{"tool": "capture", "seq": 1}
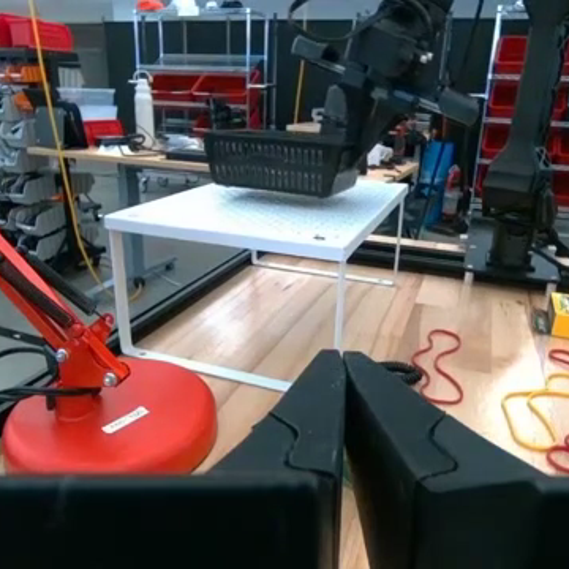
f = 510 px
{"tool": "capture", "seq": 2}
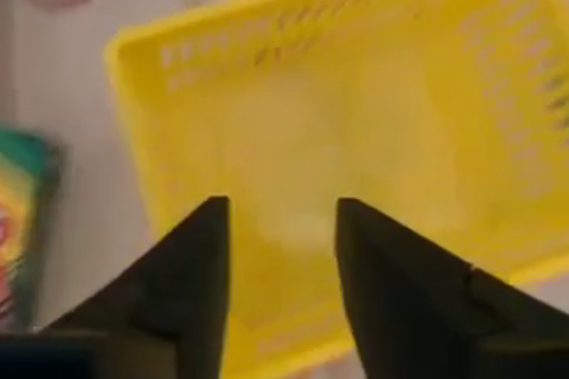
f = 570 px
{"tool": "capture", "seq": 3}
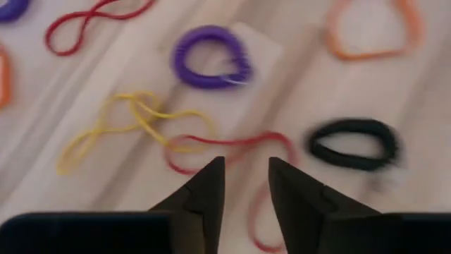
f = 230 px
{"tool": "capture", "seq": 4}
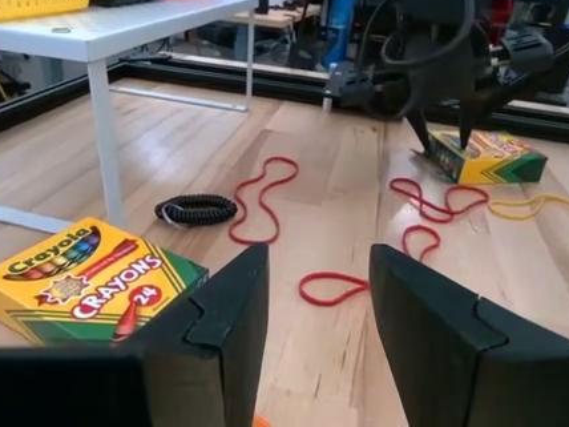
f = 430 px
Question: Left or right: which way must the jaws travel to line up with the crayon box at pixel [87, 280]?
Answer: left

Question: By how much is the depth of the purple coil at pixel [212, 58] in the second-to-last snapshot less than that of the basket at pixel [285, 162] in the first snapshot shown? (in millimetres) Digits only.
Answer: 326

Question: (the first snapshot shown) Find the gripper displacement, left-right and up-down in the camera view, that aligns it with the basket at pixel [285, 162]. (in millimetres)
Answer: 23 left and 3 up

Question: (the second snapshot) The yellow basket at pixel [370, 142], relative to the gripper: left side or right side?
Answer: right

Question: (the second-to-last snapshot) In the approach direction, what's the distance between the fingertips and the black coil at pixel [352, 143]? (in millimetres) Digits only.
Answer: 44

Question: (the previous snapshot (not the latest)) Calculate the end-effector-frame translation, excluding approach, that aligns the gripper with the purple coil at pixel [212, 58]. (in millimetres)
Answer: 21 left and 47 up

